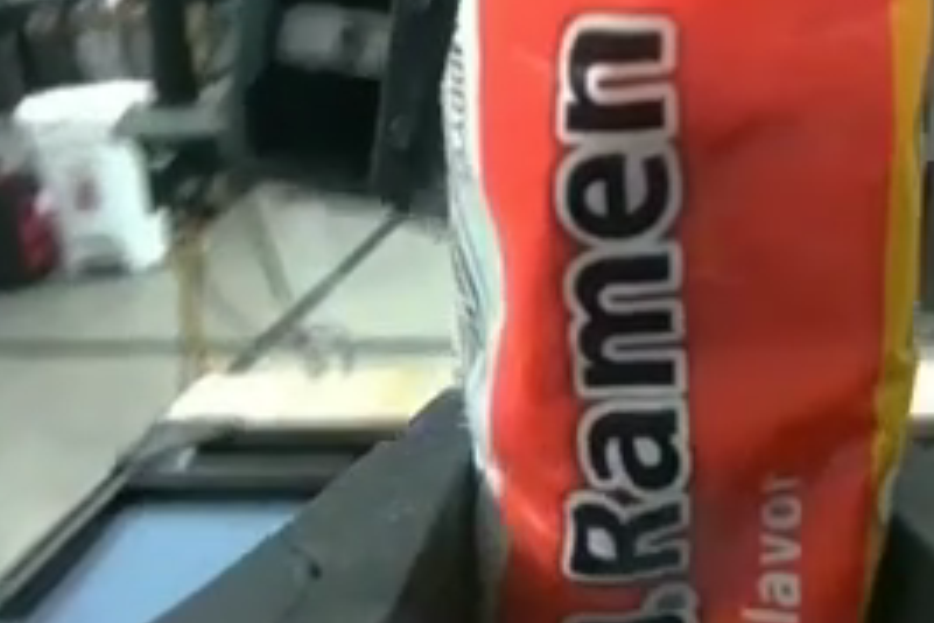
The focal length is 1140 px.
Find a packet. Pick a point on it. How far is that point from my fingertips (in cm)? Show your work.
Where the fingertips would meet: at (636, 440), depth ≈ 11.0 cm
Packet: at (697, 232), depth ≈ 7.3 cm
Ahead = object depth − fingertip depth = 7.3 − 11.0 = -3.7 cm
Right of the fingertips ≈ 0.1 cm
Down from the fingertips ≈ -2.0 cm
Total distance = √(ahead² + right² + down²) = √((-3.7)² + 0.1² + (-2.0)²) = 4.2 cm
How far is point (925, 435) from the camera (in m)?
0.611
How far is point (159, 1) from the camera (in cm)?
112.7
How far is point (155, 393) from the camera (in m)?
2.982
